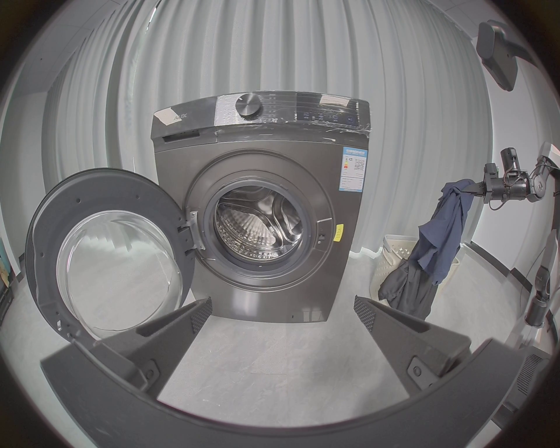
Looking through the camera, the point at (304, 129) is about 296 mm away.
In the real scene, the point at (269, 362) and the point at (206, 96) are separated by 1364 mm, point to point.
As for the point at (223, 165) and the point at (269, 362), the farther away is the point at (269, 362).
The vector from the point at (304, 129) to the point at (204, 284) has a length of 585 mm.
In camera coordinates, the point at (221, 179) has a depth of 360 mm.
